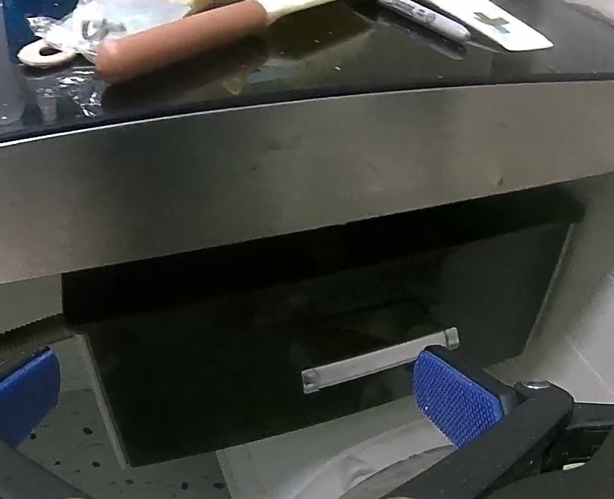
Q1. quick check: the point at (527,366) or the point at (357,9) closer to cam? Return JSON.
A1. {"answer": "point at (357,9)"}

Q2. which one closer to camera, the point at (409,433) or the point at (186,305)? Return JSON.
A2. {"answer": "point at (186,305)"}

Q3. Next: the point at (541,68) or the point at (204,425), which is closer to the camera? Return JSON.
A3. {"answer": "point at (541,68)"}

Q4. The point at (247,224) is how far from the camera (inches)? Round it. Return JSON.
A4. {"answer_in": 10}

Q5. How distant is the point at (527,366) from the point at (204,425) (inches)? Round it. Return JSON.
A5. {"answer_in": 16}

